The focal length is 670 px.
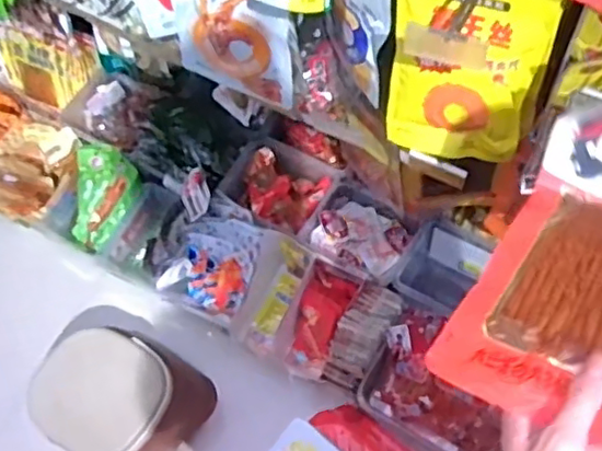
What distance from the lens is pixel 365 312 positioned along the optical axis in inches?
49.08

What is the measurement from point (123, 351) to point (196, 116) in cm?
49.3

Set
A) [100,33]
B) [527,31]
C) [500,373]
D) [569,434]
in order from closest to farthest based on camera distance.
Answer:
[569,434] → [500,373] → [527,31] → [100,33]

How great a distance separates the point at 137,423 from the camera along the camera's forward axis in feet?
4.294

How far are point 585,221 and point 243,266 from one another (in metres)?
0.914

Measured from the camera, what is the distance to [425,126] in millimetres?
857

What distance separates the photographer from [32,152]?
1488 millimetres

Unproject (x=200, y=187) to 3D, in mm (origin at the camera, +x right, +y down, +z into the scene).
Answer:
(-189, -72, 1333)

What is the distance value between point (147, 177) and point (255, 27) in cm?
64.9

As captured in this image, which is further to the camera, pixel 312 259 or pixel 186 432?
pixel 186 432

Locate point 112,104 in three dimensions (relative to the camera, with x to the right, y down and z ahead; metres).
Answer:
(-0.420, -0.272, 1.588)

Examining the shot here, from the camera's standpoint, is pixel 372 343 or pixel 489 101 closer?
pixel 489 101

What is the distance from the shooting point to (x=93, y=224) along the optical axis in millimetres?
1518

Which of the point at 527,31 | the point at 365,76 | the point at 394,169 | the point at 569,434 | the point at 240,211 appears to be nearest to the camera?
the point at 569,434

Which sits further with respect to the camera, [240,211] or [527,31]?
[240,211]

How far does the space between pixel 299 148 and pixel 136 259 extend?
41.9 centimetres

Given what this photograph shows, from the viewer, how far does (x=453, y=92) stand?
805 millimetres

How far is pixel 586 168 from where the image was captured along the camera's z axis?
503 millimetres

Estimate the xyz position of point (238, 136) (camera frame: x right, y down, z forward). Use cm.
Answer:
(-12.8, -18.7, 144.5)

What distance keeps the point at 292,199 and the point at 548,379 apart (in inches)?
41.10

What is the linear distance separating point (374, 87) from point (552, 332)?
54.2cm

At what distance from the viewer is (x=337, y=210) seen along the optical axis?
54.24 inches

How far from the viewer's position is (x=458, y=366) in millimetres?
420
